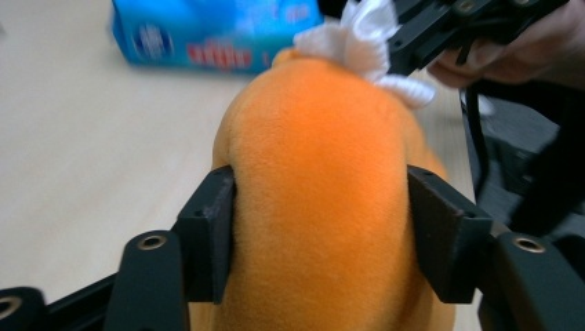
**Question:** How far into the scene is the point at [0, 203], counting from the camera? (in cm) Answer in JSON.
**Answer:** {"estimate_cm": 18.8}

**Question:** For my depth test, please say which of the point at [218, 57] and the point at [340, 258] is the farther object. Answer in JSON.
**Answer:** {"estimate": "point at [218, 57]"}

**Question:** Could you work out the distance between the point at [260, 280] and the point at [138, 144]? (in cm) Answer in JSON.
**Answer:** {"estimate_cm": 20.0}

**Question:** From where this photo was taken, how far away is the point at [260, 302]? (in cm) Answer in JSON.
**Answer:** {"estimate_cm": 7.5}

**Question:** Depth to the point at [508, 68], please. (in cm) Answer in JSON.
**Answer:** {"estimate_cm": 21.1}

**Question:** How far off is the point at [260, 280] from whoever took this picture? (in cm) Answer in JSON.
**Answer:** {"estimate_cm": 7.6}

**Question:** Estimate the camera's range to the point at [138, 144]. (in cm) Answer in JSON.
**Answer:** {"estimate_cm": 23.5}

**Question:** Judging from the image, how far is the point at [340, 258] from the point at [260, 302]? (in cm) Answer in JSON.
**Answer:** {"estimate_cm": 2.3}

